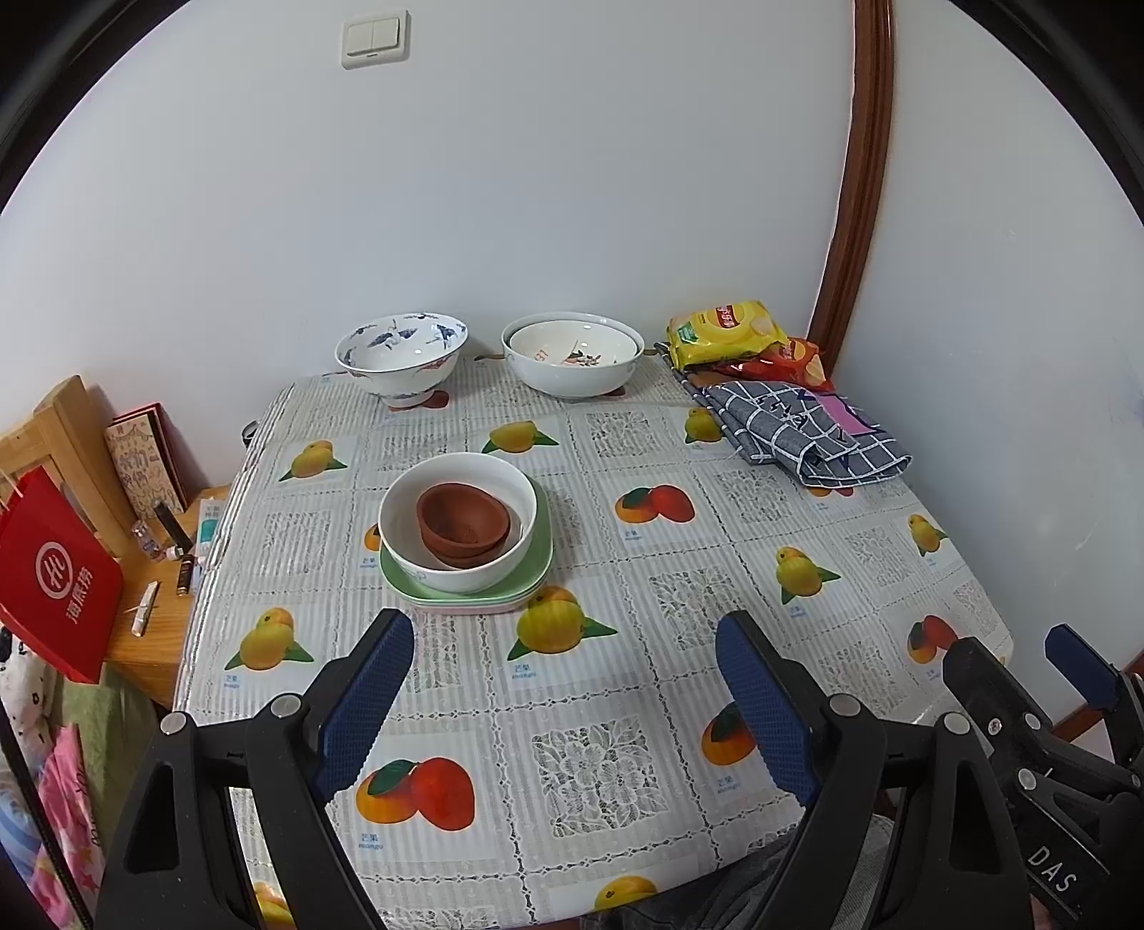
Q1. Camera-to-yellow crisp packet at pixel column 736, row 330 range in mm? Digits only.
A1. 598

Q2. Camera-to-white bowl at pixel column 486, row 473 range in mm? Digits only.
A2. 367

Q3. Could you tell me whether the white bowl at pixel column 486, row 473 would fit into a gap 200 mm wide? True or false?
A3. true

